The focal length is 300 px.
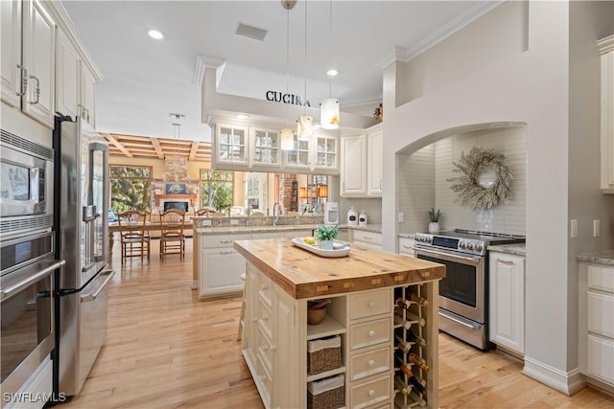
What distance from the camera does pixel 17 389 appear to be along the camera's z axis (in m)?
1.48

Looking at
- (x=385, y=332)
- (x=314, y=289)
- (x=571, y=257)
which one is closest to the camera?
(x=314, y=289)

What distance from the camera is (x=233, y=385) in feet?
6.73

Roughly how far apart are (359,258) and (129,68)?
3.93 metres

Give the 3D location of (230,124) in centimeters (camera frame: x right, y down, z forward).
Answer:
(-103, -109, 406)

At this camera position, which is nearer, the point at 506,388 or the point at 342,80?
the point at 506,388

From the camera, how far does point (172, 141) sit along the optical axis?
8938mm

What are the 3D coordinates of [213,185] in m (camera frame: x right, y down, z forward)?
(-3.57, -0.73, 11.47)

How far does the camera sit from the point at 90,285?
208 centimetres

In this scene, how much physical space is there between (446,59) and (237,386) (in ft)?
11.8

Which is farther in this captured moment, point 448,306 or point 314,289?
point 448,306

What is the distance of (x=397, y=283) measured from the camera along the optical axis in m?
1.57

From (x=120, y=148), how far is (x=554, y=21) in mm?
10520

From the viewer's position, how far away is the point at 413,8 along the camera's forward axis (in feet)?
8.91

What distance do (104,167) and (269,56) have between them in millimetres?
2222

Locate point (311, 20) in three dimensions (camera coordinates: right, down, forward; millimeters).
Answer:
(41, -1753, 2859)

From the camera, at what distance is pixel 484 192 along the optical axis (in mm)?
3107

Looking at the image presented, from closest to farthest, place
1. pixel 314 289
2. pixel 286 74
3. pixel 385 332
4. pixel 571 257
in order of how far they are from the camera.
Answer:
pixel 314 289 < pixel 385 332 < pixel 571 257 < pixel 286 74

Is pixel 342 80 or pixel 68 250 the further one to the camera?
pixel 342 80

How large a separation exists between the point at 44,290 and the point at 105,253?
0.66 metres

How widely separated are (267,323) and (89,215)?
1.38m

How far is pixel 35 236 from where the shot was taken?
162 centimetres

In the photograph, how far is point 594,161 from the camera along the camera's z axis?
212 cm
